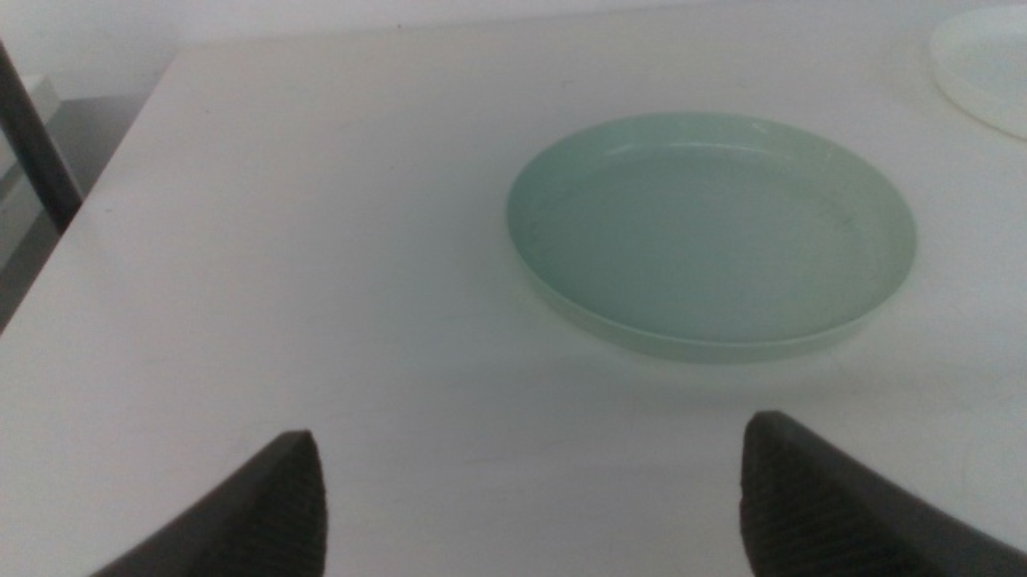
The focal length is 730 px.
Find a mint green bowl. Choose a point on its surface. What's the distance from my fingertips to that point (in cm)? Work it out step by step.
Where the fingertips would meet: pixel (537, 477), depth ~ 11.9 cm
Mint green bowl: pixel (711, 233), depth ~ 36.0 cm
Forward = object depth - fingertip depth = 36.0 - 11.9 = 24.1 cm
Right of the fingertips ~ 9.4 cm
Down from the fingertips ~ -5.9 cm
Total distance = sqrt(forward**2 + right**2 + down**2) = sqrt(24.1**2 + 9.4**2 + (-5.9)**2) = 26.5 cm
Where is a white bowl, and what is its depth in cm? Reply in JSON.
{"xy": [981, 64], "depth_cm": 49.4}
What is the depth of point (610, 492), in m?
0.255
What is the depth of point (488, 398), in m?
0.291
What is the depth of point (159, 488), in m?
0.267
